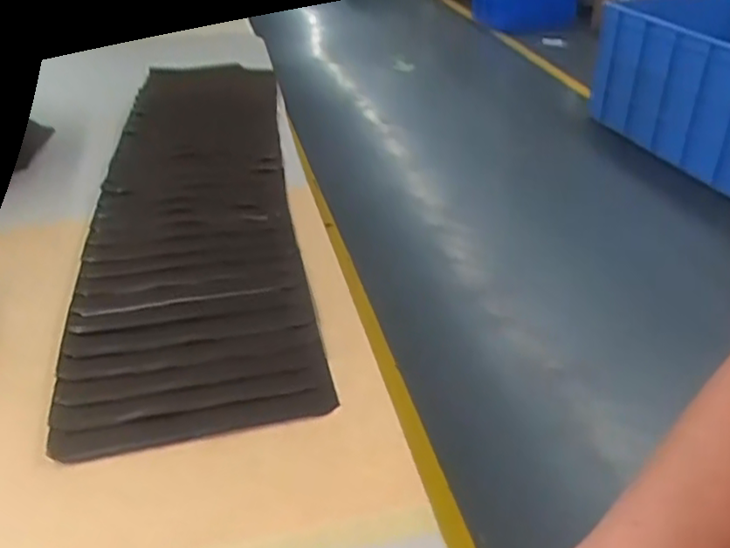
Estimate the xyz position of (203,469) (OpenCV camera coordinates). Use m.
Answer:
(-0.091, 0.110, 0.384)

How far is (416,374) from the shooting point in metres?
1.647

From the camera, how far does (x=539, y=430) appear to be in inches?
59.87

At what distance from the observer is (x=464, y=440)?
1.569 metres

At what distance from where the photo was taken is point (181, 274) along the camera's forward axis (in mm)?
536

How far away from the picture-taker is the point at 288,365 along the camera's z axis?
1.481 ft

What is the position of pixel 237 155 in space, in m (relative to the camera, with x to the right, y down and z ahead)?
(-0.128, -0.119, 0.692)

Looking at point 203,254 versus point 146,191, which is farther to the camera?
point 146,191

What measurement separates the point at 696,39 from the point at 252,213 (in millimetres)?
1628

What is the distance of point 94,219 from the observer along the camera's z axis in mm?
598

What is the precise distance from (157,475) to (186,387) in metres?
0.067

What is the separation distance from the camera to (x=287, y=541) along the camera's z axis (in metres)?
0.346

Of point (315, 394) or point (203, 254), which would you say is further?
point (203, 254)

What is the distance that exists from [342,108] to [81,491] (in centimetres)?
260.0

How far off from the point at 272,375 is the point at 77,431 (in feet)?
0.394

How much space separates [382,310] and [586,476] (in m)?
0.611

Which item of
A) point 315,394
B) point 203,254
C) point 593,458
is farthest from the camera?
point 593,458

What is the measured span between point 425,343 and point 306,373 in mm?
1255

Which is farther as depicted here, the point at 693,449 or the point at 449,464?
the point at 449,464

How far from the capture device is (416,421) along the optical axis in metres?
1.400

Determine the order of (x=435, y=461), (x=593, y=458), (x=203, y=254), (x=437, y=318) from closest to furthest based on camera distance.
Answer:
(x=203, y=254) → (x=435, y=461) → (x=593, y=458) → (x=437, y=318)

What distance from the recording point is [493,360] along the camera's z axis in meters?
1.666

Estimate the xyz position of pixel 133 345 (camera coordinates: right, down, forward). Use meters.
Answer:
(-0.160, 0.050, 0.472)
